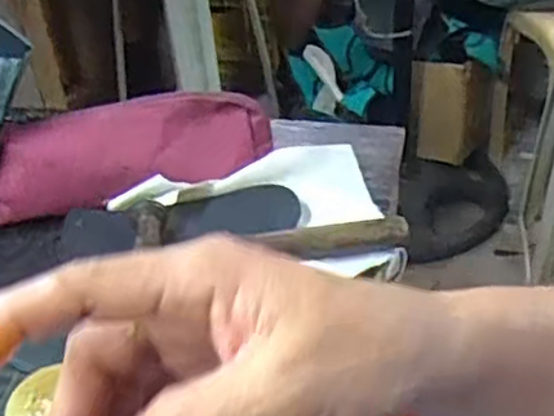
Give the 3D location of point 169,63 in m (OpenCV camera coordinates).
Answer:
(-0.282, -0.379, 2.040)

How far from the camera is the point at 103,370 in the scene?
10.00 inches

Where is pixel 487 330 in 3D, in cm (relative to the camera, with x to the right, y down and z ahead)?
(7.1, 4.1, 25.8)

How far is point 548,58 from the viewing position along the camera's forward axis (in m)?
1.66

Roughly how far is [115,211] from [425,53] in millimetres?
1252

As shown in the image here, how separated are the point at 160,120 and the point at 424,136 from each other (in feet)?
4.18

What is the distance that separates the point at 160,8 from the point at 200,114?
4.384ft

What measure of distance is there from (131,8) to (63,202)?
143.7 centimetres

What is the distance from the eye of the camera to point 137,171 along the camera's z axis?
23.09 inches

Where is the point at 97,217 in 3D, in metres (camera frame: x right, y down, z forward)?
(-0.131, 0.007, 0.567)

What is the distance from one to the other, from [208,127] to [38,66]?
3.397 ft

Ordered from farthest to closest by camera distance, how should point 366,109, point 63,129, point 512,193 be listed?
point 512,193
point 366,109
point 63,129

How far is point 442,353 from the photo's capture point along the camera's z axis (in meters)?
0.24

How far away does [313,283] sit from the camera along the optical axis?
237 mm

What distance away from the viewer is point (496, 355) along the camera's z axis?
0.26m

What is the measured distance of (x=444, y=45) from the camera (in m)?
1.71

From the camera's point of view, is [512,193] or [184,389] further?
[512,193]

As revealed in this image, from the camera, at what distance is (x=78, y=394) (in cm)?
25.0

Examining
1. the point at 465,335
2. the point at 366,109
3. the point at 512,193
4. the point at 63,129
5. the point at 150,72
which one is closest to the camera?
the point at 465,335

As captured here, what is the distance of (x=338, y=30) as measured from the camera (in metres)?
1.69

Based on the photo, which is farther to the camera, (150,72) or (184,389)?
(150,72)

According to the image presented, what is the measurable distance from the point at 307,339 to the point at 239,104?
392 mm

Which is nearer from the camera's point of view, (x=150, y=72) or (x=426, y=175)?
(x=426, y=175)
